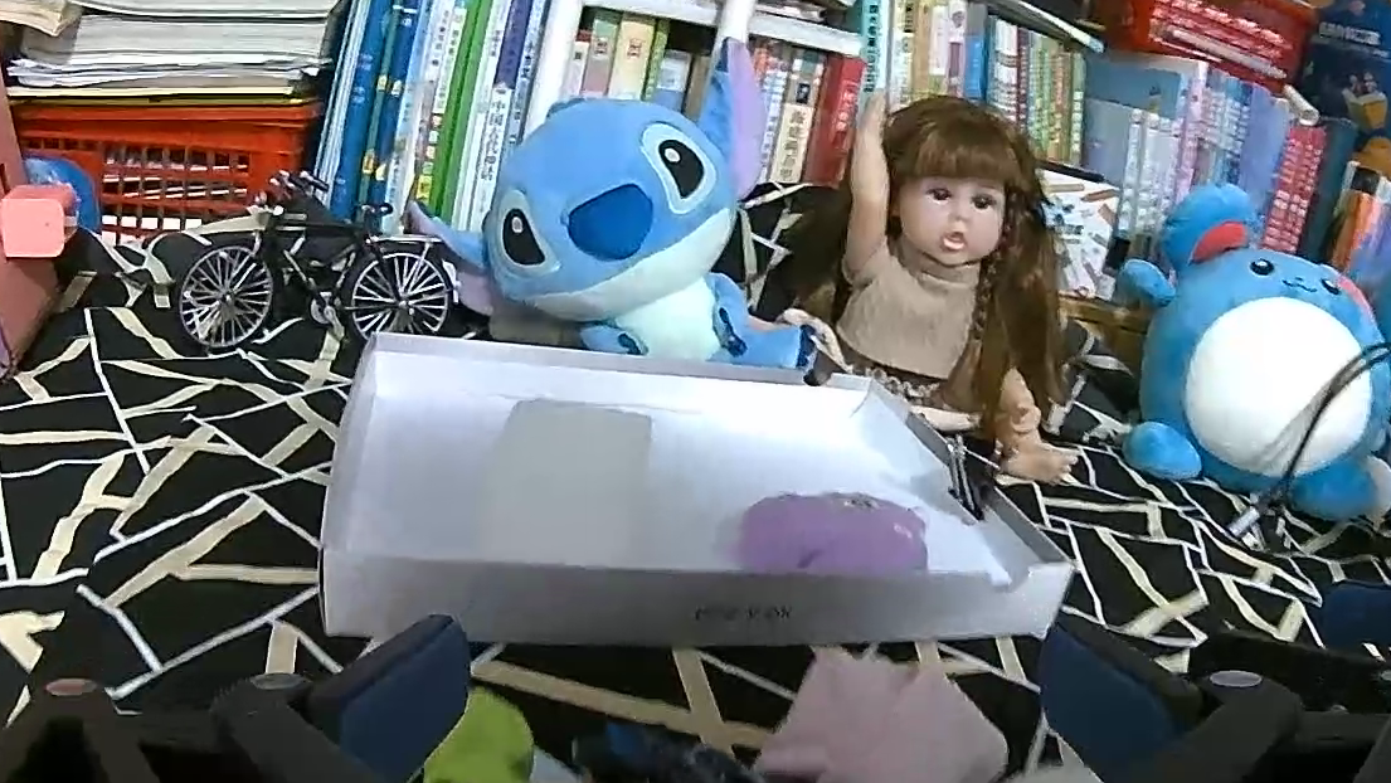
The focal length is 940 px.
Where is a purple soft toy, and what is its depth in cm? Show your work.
Position in the image: (828, 530)
Edge pixels: (740, 535), (924, 535)
Apparent size = 924 - 740 = 184 px
Actual size ≈ 7.6 cm
Depth = focal length · actual size / apparent size = 940 · 7.6 / 184 = 38.8 cm
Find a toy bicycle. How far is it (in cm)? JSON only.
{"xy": [311, 277], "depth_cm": 52.1}
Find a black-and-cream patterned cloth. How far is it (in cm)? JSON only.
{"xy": [9, 486], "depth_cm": 30.0}
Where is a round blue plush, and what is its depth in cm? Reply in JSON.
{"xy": [1272, 373], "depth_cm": 59.7}
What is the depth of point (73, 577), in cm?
27.3
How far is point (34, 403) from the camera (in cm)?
36.7
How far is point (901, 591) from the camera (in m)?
0.36
